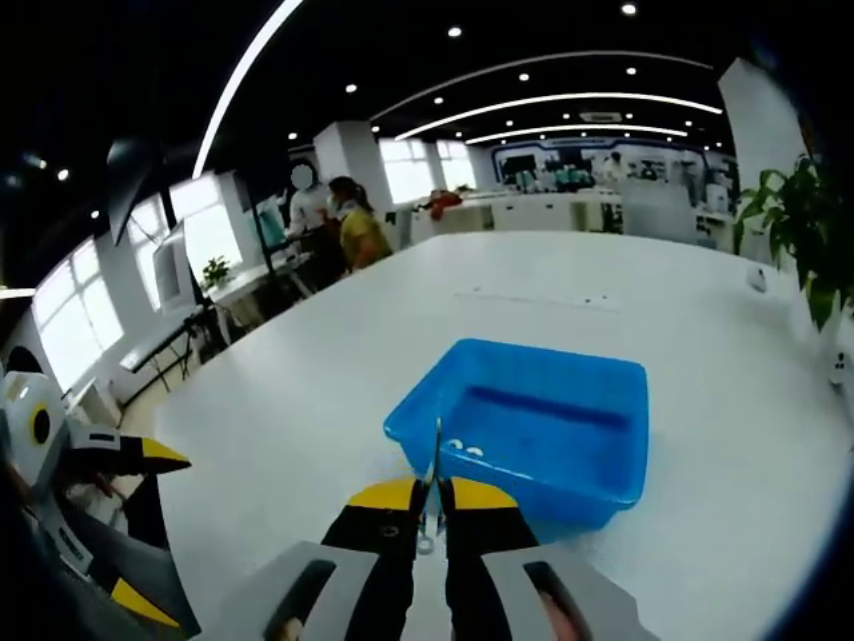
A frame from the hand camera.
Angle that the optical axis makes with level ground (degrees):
25
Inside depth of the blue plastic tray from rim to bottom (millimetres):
50
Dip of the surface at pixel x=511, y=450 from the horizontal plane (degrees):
2
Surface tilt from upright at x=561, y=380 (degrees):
8
